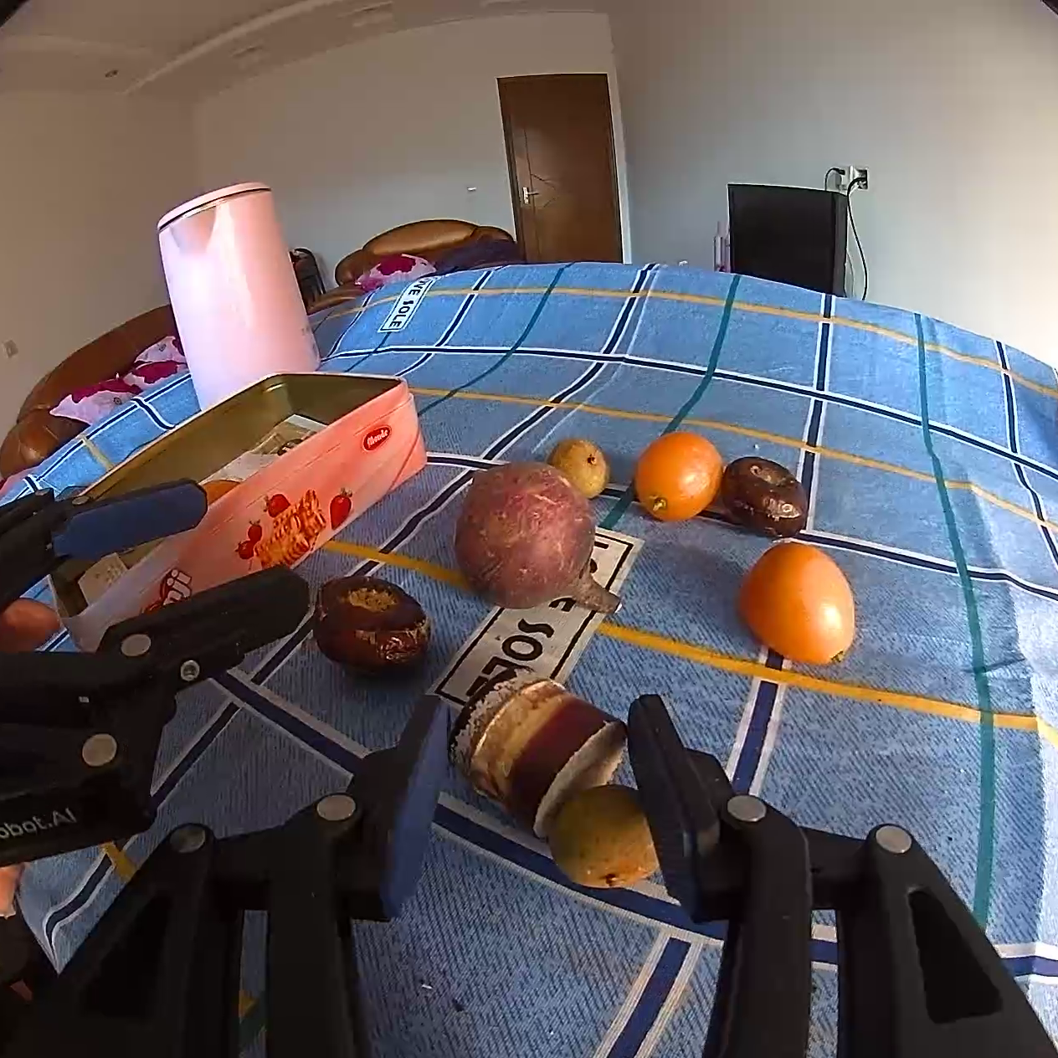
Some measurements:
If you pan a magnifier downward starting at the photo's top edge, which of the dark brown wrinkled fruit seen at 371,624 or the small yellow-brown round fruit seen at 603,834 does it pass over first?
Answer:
The dark brown wrinkled fruit.
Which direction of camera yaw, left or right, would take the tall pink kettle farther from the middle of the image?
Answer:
Right.
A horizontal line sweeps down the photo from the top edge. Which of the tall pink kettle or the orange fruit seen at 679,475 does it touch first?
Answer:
The tall pink kettle.
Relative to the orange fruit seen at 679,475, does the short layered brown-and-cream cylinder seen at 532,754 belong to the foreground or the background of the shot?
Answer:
The foreground.
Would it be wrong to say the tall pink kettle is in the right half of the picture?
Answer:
Yes.
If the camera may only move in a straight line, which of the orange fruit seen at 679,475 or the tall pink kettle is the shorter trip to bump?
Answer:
The orange fruit.
